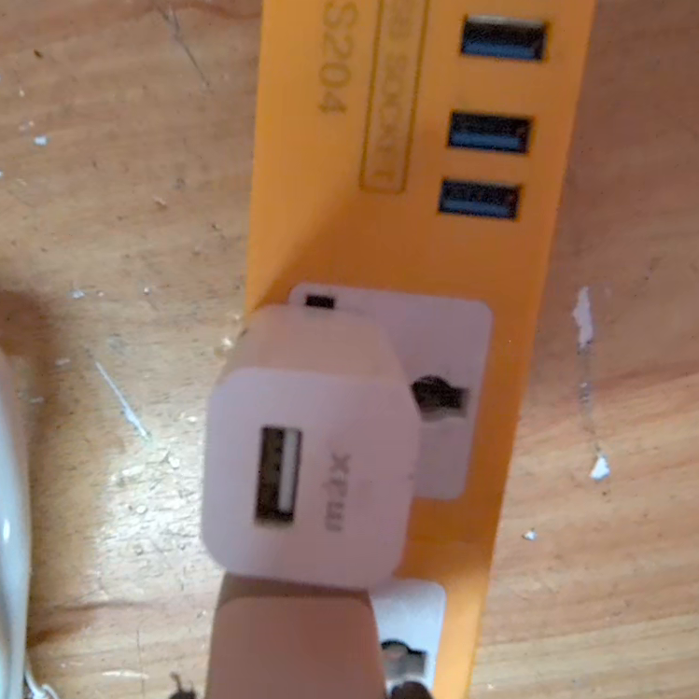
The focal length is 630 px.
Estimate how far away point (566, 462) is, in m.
0.142
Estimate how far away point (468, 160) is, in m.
0.095
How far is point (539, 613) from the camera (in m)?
0.153
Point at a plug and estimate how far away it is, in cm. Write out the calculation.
Position in the image: (313, 426)
Edge pixels: (207, 433), (417, 458)
Size in the image = sqrt((417 - 207)^2 + (458 - 433)^2) = 211 px
Actual size: about 2.7 cm
Distance from the camera = focal length * actual size / size in the image = 630 * 2.7 / 211 = 8.1 cm
